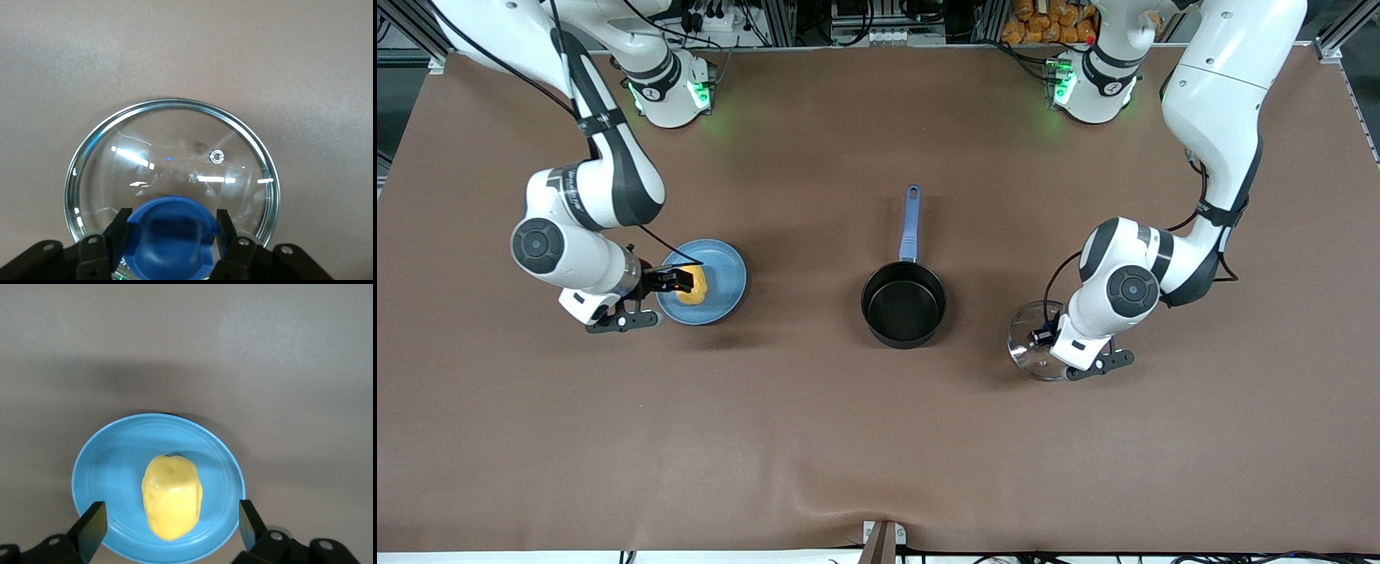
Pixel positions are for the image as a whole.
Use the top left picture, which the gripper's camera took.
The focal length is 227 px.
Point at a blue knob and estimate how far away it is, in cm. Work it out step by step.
Position in the image: (170, 232)
Edge pixels: (129, 237), (214, 237)
Apparent size = 214 - 129 = 85 px
True size ≈ 5.2 cm
Distance = focal length × true size / apparent size = 227 × 5.2 / 85 = 13.9 cm
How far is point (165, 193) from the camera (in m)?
0.185
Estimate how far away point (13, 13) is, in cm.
16.9
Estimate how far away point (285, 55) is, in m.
0.170
